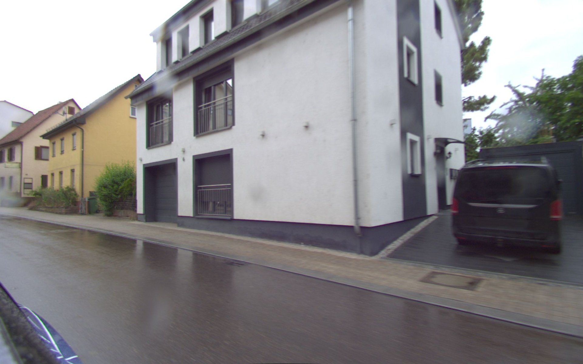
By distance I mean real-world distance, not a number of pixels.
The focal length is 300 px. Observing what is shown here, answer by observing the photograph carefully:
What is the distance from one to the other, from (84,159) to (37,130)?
13233 millimetres

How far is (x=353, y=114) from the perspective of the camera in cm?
677

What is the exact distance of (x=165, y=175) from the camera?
13.5 metres

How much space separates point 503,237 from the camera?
585 cm

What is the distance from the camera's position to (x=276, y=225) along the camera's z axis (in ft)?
27.5

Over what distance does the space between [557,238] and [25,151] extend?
36.2m

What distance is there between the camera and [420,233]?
803cm

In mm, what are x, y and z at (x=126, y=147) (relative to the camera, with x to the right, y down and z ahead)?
(-11745, -2378, 22110)

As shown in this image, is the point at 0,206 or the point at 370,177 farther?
the point at 0,206

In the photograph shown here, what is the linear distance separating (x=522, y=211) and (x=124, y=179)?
1674cm

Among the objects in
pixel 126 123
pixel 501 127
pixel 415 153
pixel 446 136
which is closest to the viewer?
pixel 415 153

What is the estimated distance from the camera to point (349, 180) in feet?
22.6

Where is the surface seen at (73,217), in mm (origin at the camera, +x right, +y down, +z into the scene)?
(-12416, 2074, 17611)

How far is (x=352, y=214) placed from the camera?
6.82m

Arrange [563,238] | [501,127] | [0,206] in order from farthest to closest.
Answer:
[0,206] > [501,127] > [563,238]

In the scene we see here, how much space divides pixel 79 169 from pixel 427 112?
67.8ft

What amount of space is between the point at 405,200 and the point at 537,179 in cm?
291

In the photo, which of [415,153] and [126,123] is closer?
[415,153]

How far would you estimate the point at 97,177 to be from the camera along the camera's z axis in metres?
16.7

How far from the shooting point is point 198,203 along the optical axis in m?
11.0

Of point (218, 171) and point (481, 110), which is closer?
point (218, 171)

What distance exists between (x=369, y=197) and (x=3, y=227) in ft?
51.5

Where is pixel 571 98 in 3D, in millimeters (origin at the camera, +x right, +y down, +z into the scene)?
(12276, -3487, 13099)
